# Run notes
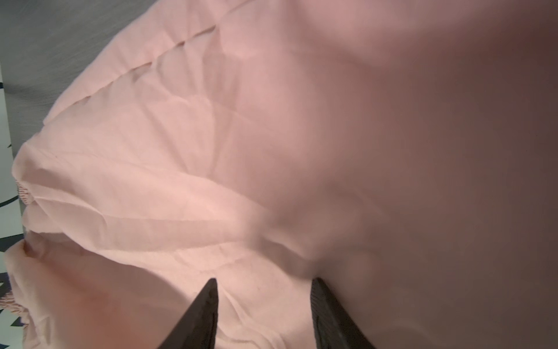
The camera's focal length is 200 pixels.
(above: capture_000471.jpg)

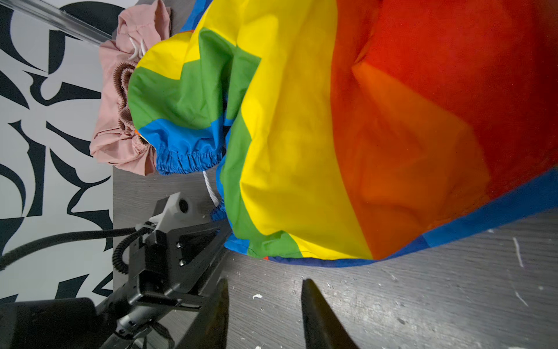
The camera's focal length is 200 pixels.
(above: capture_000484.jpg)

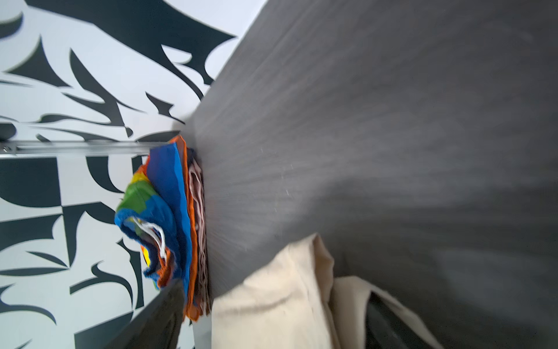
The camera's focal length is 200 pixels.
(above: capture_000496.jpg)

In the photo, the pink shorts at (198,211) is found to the left of the gripper.
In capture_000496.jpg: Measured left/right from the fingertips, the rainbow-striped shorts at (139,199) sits 24.2 cm to the left.
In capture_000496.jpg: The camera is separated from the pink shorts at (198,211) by 36.8 cm.
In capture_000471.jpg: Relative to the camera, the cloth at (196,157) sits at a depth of 10.1 cm.
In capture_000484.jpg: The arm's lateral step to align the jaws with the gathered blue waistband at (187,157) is 9.5 cm to the left.
